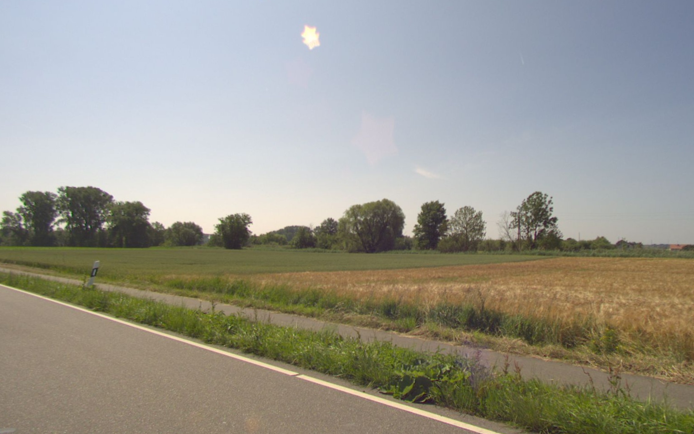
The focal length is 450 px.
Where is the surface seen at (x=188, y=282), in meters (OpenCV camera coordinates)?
(-6.35, 2.56, 18.60)

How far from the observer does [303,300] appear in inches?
517

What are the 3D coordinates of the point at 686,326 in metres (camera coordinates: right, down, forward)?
(5.78, 1.80, 7.41)

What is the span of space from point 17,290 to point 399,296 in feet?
42.5

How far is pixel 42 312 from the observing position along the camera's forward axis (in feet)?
34.6

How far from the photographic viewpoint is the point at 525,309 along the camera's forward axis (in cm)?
940

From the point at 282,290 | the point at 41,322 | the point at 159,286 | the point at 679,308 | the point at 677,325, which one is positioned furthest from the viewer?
the point at 159,286

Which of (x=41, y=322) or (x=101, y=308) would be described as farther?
(x=101, y=308)

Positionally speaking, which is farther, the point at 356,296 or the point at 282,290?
the point at 282,290

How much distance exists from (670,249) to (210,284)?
282 feet

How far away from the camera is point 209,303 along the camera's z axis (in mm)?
14381

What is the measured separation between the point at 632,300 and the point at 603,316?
3806 mm

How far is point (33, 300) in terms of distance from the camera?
12.6 meters

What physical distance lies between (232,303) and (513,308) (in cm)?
831

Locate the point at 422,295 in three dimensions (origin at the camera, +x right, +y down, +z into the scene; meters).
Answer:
(2.03, 2.05, 12.06)

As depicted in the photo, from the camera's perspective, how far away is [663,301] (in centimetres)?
1075

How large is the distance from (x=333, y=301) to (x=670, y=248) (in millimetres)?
85343

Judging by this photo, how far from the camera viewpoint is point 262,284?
16.7m

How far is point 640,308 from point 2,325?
12.8 m

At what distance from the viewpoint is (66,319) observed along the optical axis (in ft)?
31.2

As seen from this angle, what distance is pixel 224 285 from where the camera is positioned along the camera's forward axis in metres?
16.7

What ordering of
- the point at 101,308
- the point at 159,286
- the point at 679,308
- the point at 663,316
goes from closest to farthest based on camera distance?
the point at 663,316, the point at 679,308, the point at 101,308, the point at 159,286
